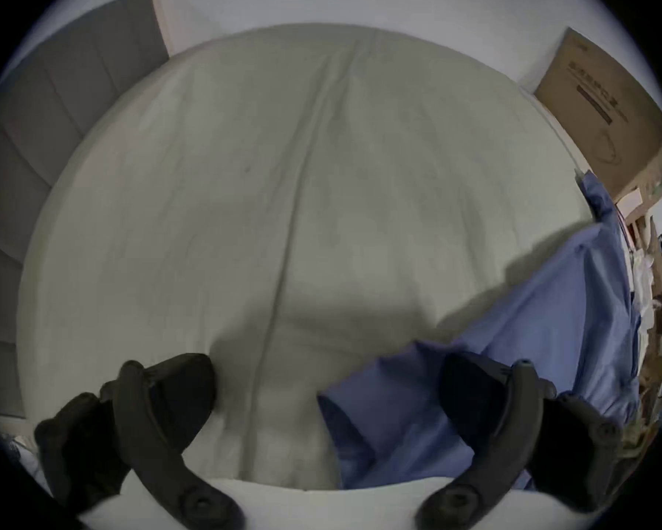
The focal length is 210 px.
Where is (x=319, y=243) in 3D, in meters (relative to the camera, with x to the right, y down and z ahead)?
(-0.005, -0.009, 0.091)

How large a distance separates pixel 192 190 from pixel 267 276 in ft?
0.241

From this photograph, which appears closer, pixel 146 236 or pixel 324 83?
pixel 146 236

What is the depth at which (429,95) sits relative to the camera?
0.149 meters

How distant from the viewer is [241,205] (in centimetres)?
9.7

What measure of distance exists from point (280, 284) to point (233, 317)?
2.5cm

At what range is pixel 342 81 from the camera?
0.146m

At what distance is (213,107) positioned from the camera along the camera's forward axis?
5.17 inches

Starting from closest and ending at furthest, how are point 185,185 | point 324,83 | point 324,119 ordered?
point 185,185 → point 324,119 → point 324,83

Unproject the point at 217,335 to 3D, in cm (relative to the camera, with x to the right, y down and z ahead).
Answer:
(-4.9, 3.1, 8.0)

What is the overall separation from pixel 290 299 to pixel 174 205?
0.294 feet

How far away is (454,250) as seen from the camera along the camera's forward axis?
93mm

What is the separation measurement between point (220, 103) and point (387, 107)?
14.5 cm

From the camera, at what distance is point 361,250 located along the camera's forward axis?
0.299ft

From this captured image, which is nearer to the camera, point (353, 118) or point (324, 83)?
point (353, 118)

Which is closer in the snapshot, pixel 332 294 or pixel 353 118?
pixel 332 294

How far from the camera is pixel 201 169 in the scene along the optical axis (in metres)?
0.105

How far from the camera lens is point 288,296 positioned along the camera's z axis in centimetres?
8.4

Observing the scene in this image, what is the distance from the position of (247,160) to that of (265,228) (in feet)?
0.164

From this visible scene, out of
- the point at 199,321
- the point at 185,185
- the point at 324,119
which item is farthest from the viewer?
the point at 324,119

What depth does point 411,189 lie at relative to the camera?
10.3cm

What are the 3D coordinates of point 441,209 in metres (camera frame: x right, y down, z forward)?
(0.059, -0.029, 0.100)

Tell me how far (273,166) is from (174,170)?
2.91 inches
